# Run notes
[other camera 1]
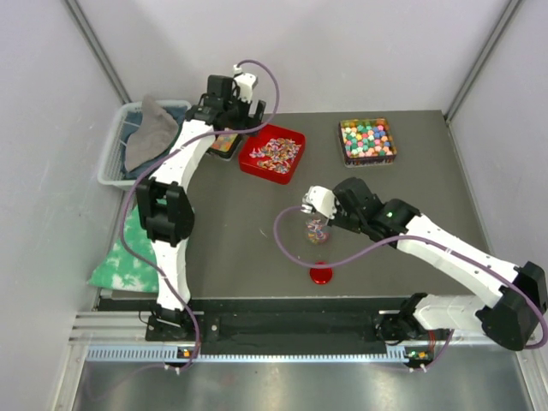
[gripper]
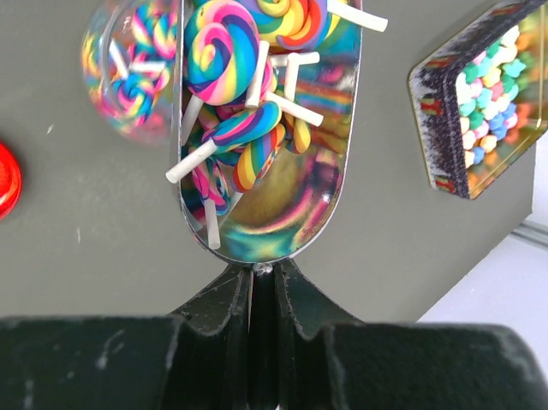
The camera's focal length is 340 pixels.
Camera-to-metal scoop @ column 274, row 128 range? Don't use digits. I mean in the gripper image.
twelve centimetres

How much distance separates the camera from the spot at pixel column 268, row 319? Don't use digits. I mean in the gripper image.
ten centimetres

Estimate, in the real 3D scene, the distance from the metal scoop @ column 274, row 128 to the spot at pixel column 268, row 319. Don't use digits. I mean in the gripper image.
seven centimetres

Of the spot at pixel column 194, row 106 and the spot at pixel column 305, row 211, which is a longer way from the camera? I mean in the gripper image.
the spot at pixel column 305, row 211

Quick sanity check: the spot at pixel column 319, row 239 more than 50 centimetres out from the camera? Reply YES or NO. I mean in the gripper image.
NO

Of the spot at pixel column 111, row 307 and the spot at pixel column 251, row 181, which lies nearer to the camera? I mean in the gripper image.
the spot at pixel column 251, row 181

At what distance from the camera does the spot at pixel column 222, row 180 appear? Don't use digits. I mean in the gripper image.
twelve centimetres

